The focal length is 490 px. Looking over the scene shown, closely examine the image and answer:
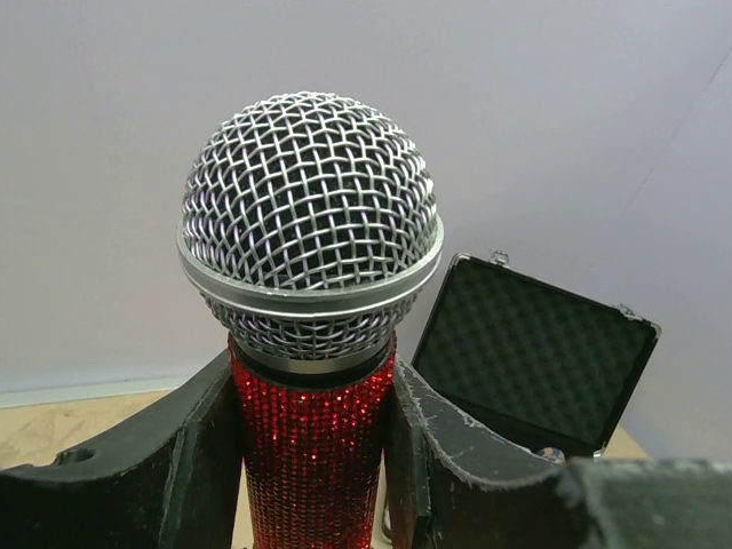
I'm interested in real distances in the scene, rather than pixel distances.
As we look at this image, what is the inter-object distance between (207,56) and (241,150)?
442mm

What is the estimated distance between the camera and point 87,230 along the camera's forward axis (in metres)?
0.497

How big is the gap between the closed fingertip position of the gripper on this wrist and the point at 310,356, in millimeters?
55

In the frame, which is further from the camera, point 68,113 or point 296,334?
point 68,113

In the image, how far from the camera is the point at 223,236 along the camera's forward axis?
0.082 m

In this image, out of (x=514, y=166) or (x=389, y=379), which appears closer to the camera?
(x=389, y=379)

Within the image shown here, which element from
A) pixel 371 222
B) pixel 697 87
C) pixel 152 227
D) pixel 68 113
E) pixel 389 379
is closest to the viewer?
pixel 371 222

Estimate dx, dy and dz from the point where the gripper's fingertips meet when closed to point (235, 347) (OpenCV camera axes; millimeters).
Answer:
(-13, -10, -44)

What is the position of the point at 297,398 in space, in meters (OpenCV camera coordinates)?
(-0.014, 0.025, 0.100)

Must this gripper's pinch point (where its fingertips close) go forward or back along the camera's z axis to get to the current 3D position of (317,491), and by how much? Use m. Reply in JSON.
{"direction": "back", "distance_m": 0.035}

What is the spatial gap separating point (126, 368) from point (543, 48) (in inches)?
26.15

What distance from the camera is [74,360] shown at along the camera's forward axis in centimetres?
57.3

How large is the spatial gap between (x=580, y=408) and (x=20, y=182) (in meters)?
0.743

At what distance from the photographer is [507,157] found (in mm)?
696

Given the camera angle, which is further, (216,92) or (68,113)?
(216,92)

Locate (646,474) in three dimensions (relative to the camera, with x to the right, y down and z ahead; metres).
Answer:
(0.020, 0.014, 0.035)

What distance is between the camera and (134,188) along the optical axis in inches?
19.48

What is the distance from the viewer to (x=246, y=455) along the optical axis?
0.072m

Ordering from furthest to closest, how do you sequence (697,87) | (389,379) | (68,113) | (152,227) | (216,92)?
1. (697,87)
2. (152,227)
3. (216,92)
4. (68,113)
5. (389,379)

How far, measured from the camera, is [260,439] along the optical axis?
0.081 metres

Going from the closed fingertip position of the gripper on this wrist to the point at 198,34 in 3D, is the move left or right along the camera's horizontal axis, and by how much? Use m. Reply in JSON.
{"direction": "left", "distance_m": 0.141}

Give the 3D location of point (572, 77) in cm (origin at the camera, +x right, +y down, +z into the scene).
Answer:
(27.4, -26.3, 66.8)

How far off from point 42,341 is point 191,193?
575 millimetres

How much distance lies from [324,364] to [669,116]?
2.915ft

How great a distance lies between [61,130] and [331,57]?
10.77 inches

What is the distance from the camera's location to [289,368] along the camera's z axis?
97mm

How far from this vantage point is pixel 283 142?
0.274 feet
